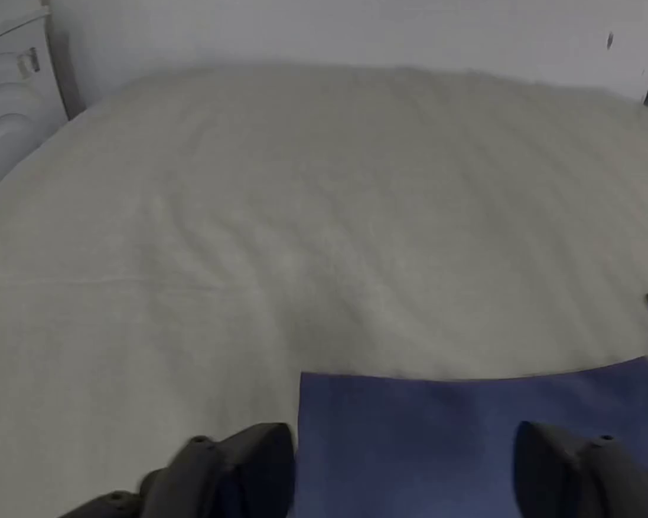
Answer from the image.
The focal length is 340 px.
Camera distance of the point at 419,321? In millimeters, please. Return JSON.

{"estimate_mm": 197}

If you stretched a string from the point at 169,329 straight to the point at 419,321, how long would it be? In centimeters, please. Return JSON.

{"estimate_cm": 16.3}

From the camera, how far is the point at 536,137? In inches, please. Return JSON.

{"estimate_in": 15.3}

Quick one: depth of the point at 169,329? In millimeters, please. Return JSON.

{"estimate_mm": 210}

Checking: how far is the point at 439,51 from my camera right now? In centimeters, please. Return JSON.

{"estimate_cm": 72.8}

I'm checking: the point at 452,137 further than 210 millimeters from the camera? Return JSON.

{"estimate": true}

